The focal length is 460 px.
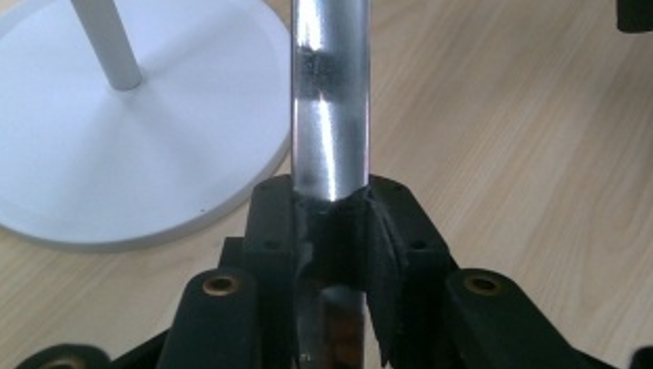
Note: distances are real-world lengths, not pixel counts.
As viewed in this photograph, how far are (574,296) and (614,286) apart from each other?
2.2 centimetres

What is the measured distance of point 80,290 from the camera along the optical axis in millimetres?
208

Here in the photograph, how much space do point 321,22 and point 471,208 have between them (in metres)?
0.189

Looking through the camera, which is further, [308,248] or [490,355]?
[308,248]

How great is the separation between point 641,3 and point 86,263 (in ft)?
0.844

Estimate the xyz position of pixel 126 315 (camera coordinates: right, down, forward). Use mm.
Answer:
(-94, 61, 204)

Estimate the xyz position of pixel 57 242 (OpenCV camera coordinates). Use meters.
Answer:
(-0.131, 0.028, 0.209)

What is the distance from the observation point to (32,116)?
24.1 cm

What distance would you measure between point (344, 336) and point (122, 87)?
22.2 cm

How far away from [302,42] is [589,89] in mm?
276

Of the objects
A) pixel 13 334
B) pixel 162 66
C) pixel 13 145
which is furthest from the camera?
pixel 162 66

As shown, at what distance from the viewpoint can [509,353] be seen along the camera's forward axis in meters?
0.057

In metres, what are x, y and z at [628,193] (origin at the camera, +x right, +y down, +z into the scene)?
(0.164, 0.005, 0.263)

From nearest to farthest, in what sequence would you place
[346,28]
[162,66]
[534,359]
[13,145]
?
[534,359], [346,28], [13,145], [162,66]

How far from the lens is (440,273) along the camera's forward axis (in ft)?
0.232

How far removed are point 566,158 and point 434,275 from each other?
0.235 metres

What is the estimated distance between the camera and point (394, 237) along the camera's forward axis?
7.4 cm

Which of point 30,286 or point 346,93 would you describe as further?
point 30,286

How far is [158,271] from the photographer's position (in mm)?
216

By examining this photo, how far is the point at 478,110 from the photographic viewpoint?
284mm

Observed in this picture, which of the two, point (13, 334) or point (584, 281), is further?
point (584, 281)

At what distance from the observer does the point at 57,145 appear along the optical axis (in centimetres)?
23.3

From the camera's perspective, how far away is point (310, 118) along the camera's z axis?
84mm
